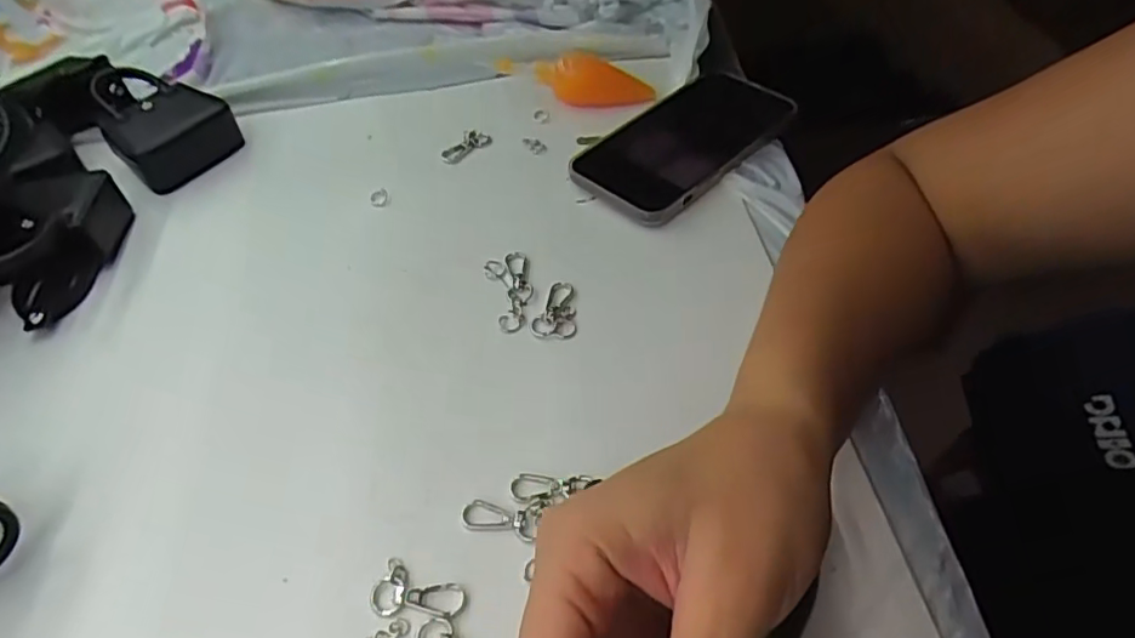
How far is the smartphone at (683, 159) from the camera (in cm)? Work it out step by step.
Edge pixels: (603, 201), (770, 90)
True size parallel to the image plane ≈ 13.6 cm
Size in pixels = √((770 - 603)² + (201 - 90)²) = 201 px
Focal length ≈ 690 px
Distance from the camera = focal length · true size / size in pixels = 690 · 13.6 / 201 = 46.7 cm
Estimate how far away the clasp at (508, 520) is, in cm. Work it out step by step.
Edge pixels: (461, 519), (539, 521)
True size parallel to the image plane ≈ 3.5 cm
Size in pixels = √((539 - 461)² + (521 - 519)²) = 78 px
Distance from the camera = focal length · true size / size in pixels = 690 · 3.5 / 78 = 31.0 cm
